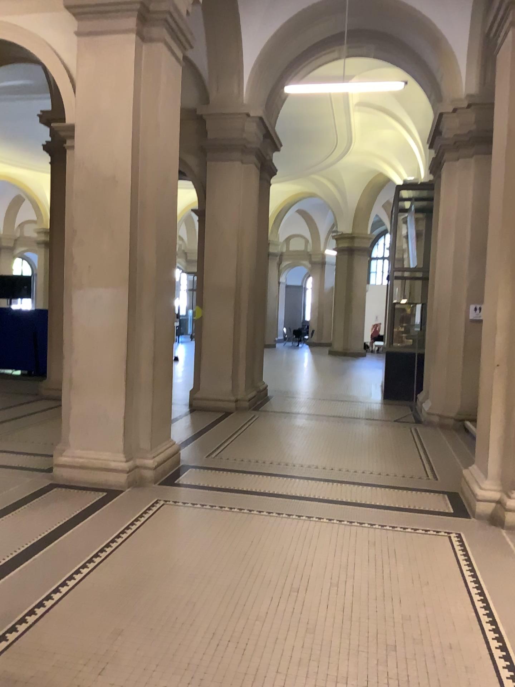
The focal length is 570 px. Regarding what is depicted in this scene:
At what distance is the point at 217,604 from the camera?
306 centimetres

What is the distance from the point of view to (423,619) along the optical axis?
2.99 metres

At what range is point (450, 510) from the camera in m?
4.70

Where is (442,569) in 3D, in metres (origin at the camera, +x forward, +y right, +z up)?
(3.60, 1.17, -1.47)

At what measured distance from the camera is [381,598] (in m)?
3.19

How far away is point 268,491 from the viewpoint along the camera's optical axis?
16.0ft

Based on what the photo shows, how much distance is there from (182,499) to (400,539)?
1733mm

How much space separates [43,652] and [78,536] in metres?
1.29

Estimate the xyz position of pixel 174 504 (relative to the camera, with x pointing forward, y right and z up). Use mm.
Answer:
(4535, -652, -1338)

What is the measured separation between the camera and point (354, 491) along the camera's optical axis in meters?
4.94

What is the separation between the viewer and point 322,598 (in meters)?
3.16

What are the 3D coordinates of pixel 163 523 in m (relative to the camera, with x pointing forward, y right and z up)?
(4.15, -0.68, -1.36)

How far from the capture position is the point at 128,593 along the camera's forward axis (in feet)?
10.3

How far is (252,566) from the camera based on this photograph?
352 centimetres
